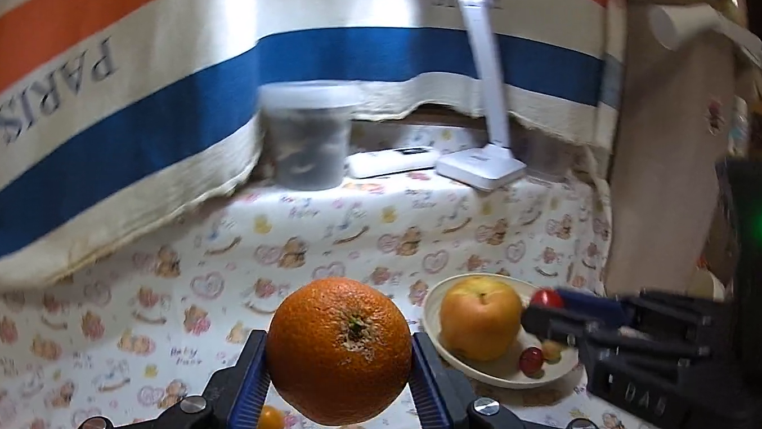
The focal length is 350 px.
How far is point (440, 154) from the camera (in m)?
0.430
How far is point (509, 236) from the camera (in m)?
0.426
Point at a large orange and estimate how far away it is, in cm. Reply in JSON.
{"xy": [339, 347], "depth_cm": 9.5}
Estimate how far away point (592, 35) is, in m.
0.267
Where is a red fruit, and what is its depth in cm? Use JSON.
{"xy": [533, 357], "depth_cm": 29.2}
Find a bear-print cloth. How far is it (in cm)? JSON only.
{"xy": [139, 330], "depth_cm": 33.8}
